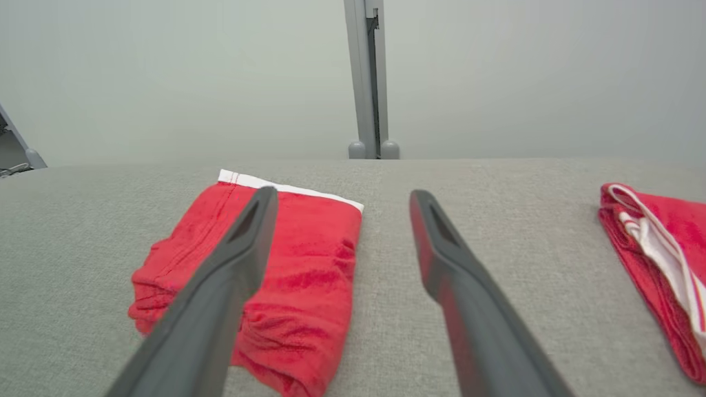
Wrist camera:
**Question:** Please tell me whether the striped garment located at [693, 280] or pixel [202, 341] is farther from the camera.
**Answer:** I think the striped garment located at [693, 280].

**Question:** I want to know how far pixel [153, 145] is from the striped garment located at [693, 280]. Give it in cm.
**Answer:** The distance is about 98.9 cm.

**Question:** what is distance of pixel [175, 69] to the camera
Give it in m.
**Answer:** Roughly 0.713 m from the viewpoint.

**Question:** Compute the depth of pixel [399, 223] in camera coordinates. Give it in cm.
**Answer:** Roughly 31.9 cm.

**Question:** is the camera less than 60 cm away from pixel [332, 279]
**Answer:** yes

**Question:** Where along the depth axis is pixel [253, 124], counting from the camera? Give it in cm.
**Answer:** It's roughly 75.7 cm from the lens.

